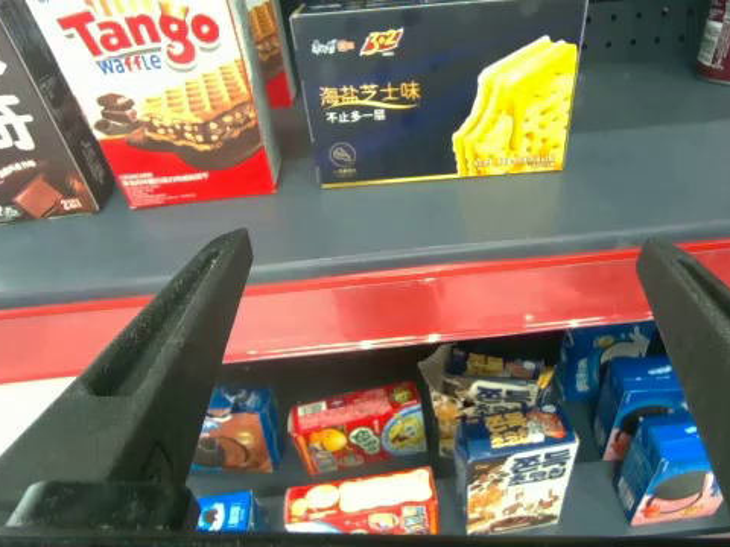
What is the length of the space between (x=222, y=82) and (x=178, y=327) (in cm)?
21.7

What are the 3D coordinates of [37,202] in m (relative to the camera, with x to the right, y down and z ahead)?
(-0.192, -0.042, 0.308)

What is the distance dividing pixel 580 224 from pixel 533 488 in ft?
1.01

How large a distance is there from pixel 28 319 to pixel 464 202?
0.761ft

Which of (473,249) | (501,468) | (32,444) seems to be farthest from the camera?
(501,468)

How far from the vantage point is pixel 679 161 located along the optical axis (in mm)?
300

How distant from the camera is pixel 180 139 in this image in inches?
11.46

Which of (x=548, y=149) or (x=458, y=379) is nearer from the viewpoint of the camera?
(x=548, y=149)

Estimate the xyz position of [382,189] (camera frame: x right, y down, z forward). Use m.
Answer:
(0.011, -0.051, 0.306)

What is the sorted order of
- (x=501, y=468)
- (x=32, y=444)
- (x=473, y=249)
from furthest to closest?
(x=501, y=468) > (x=473, y=249) > (x=32, y=444)

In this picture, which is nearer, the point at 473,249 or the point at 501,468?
the point at 473,249

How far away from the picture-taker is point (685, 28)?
0.44 metres

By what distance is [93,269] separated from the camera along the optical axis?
27.1cm

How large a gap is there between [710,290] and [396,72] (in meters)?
0.21

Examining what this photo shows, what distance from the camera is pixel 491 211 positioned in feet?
0.90

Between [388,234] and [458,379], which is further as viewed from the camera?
[458,379]

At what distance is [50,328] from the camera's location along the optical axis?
0.26 metres

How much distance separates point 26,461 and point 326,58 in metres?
0.24

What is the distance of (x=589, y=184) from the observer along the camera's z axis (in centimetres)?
28.8

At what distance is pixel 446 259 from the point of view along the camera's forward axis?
0.829ft

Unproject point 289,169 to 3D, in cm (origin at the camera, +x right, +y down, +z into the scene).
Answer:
(-4.9, -6.9, 33.7)

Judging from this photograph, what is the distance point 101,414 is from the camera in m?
0.08

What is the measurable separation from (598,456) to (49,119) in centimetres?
58.0
